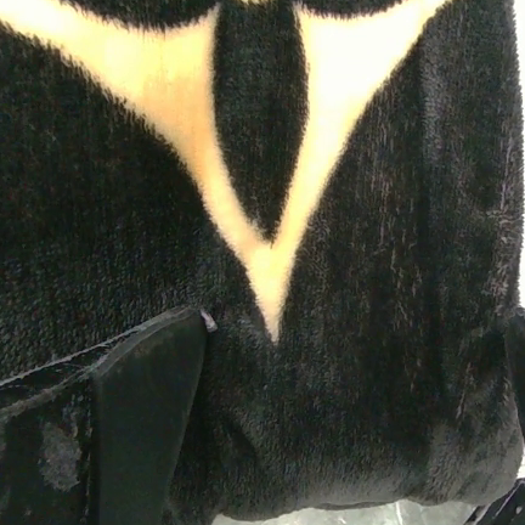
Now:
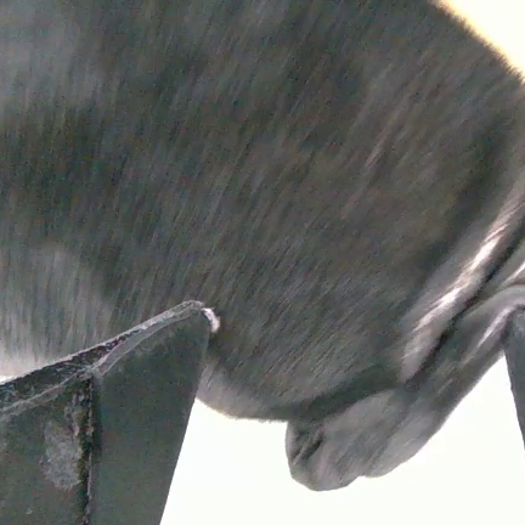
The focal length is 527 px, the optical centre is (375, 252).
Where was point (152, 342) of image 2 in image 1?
on the gripper
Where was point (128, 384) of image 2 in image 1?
on the gripper
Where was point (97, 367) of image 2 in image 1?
on the gripper
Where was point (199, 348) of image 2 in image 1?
on the gripper
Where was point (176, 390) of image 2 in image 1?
on the gripper
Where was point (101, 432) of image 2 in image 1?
on the gripper
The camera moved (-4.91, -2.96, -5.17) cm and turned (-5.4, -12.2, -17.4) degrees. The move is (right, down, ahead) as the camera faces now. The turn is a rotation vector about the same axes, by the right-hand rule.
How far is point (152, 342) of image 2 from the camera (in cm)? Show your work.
Match in image 1: it moves with the camera, so can't triangulate
Depth by eye ≈ 11.4 cm
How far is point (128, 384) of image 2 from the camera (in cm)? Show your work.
Match in image 1: it moves with the camera, so can't triangulate
Depth by eye ≈ 10.2 cm
